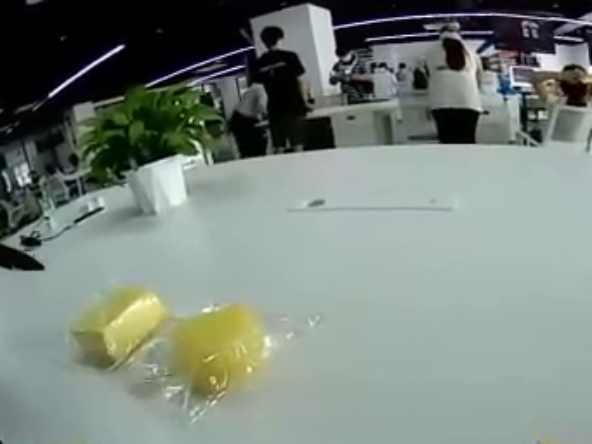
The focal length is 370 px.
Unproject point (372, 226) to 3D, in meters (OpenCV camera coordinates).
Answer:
(0.112, 0.005, 0.531)

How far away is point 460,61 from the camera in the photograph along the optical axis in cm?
224.6

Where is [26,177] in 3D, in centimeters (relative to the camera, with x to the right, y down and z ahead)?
(-448.7, -98.7, 492.9)

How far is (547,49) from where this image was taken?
2353mm

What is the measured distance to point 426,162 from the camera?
2.828 feet

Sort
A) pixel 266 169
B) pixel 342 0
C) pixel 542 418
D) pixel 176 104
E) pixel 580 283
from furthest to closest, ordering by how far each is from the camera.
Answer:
pixel 342 0 → pixel 266 169 → pixel 176 104 → pixel 580 283 → pixel 542 418

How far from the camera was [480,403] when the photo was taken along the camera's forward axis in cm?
20.3

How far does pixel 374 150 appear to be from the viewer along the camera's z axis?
1.110 m

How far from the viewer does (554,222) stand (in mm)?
441

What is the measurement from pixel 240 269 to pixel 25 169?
20.942 feet

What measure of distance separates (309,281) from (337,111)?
116.15 inches

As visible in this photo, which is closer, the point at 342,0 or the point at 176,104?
the point at 176,104

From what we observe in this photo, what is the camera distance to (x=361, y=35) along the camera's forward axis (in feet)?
18.807

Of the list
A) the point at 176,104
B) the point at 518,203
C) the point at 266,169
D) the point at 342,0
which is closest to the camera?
the point at 518,203

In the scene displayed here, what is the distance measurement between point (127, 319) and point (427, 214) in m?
0.444

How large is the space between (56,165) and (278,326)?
6.624 metres

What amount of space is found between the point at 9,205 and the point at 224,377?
6.443m

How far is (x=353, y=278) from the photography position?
400 millimetres

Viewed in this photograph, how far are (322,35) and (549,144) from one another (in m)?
4.152

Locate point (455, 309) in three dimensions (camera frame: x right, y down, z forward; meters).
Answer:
(0.148, 0.077, 0.308)

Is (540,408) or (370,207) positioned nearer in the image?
(540,408)

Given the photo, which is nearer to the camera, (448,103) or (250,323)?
(250,323)

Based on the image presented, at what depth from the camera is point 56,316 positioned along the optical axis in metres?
0.467
